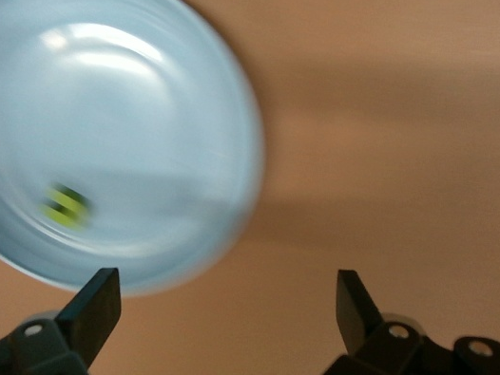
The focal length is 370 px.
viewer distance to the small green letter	24.1 cm
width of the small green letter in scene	2.7 cm
